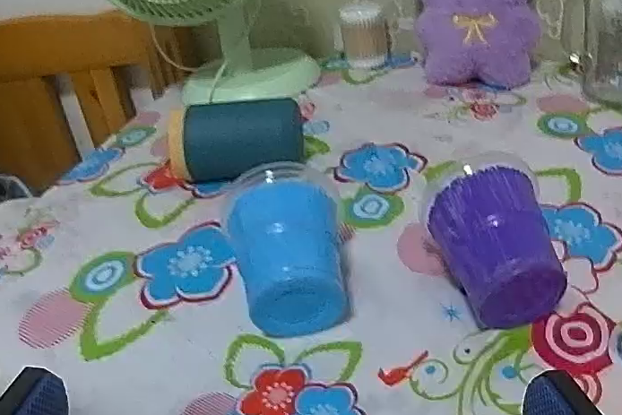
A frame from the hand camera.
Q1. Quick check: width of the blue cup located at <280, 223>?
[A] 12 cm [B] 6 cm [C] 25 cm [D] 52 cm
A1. B

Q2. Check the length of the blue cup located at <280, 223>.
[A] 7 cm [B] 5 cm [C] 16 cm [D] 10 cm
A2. D

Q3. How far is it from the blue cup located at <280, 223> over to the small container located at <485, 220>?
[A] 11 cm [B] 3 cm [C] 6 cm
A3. A

